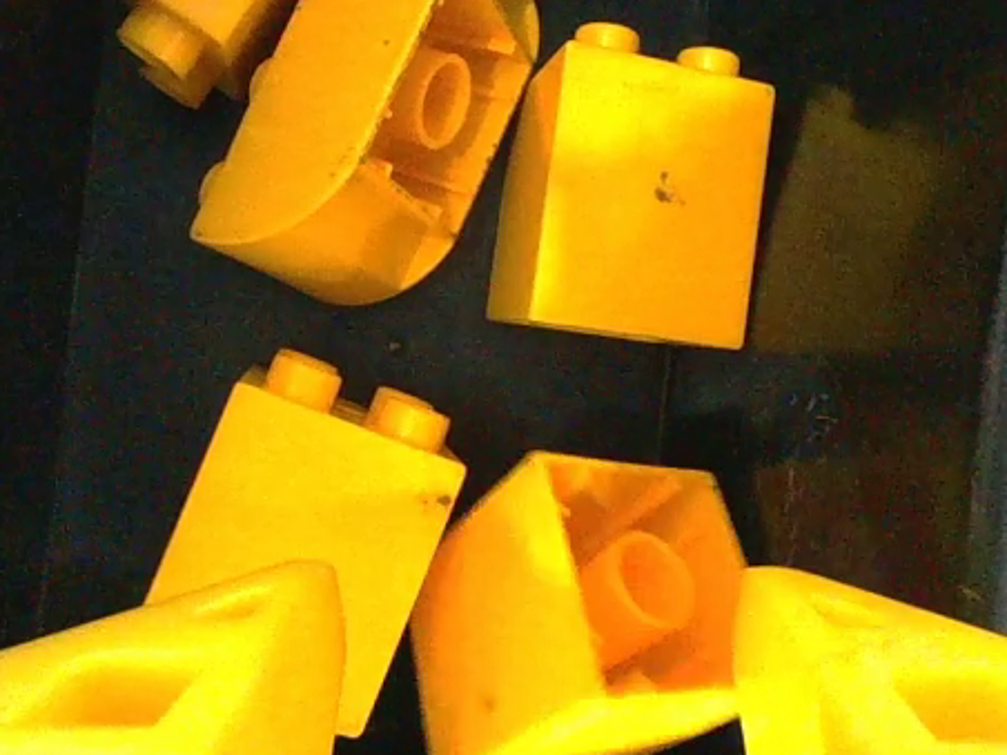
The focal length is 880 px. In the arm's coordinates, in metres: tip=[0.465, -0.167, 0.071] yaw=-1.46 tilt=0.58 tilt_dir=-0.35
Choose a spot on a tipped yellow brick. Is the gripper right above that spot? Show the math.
Tipped yellow brick: pixel (580, 622)
Where the gripper would land: (509, 576)
Gap right in the picture ≈ 0.007 m
Gap up in the picture ≈ -0.004 m
Picture right, in the arm's axes = (cos(yaw), sin(yaw)) = (cos(-1.46), sin(-1.46)) = (0.111, -0.994)
Picture up, in the arm's axes = (-sin(yaw), cos(yaw)) = (0.994, 0.111)
Move = gap right × picture right + gap up × picture up = 0.007 × (0.111, -0.994) + (-0.004) × (0.994, 0.111) = (-0.003, -0.007) m
Target = tip + move = (0.465, -0.167) + (-0.003, -0.007) = (0.462, -0.174) m
Distance to move = √((-0.003)² + (-0.007)²) = 0.008 m
Lined up (within 0.02 m)? 0.008 < 0.02, so yes
